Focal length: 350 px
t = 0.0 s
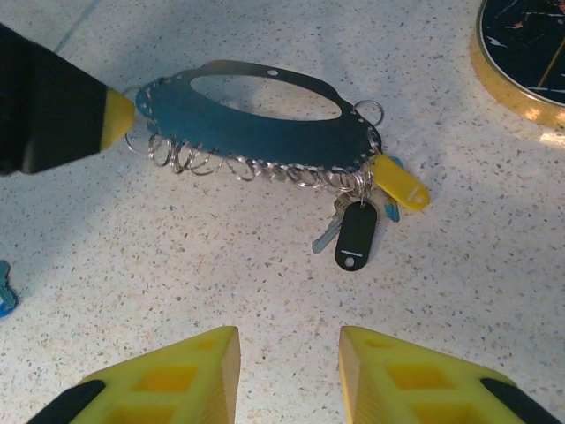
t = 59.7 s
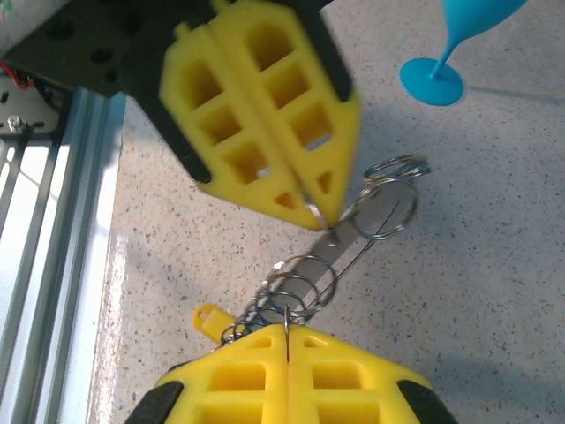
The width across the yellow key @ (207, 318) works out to 27 mm.
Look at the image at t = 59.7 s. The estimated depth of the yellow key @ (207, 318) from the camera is 259 mm.
